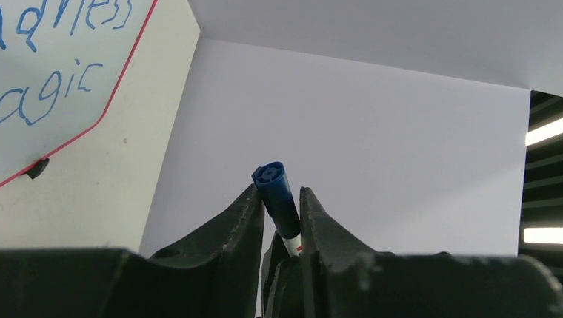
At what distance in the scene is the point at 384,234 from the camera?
788 millimetres

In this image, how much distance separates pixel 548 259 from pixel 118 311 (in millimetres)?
3055

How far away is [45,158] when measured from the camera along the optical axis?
401 millimetres

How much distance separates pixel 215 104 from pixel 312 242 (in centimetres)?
82.9

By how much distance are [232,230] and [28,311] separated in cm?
6.1

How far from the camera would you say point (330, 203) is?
2.638 feet

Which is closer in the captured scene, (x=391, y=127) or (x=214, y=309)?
(x=214, y=309)

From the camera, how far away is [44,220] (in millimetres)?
451

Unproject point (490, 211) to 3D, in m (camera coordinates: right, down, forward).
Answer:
(0.538, 0.137, 0.804)

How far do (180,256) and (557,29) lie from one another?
2.870 feet

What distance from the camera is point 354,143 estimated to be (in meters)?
0.843

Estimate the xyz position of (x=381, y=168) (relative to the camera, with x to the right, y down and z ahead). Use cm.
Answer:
(26.2, 2.6, 82.7)

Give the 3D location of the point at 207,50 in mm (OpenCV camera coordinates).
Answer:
(-210, -311, 920)

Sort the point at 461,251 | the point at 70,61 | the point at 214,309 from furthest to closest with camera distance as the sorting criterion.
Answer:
the point at 461,251
the point at 70,61
the point at 214,309

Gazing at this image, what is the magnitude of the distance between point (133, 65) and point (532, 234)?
2.848m

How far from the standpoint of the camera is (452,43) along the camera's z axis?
0.747 meters

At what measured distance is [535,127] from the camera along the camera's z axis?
246.0cm

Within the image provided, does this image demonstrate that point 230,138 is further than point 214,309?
Yes

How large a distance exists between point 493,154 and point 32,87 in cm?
96.0

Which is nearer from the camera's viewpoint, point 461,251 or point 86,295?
point 86,295

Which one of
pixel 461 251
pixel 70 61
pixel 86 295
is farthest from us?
pixel 461 251

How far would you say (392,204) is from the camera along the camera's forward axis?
806mm

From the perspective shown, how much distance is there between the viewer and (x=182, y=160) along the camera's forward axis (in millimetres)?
834
